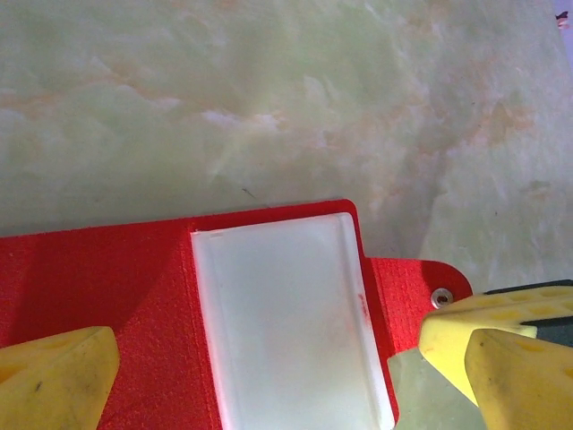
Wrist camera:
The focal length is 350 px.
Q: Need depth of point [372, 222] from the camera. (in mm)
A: 183 mm or so.
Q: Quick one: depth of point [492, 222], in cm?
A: The camera is 26.6 cm from point [492, 222].
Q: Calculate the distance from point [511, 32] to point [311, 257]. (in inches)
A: Roughly 15.4 in in a straight line.
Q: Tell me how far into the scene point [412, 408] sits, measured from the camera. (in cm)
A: That's 17.6 cm.
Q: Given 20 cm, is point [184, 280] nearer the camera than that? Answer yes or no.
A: yes
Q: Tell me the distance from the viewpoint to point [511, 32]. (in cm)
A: Depth: 37.6 cm.
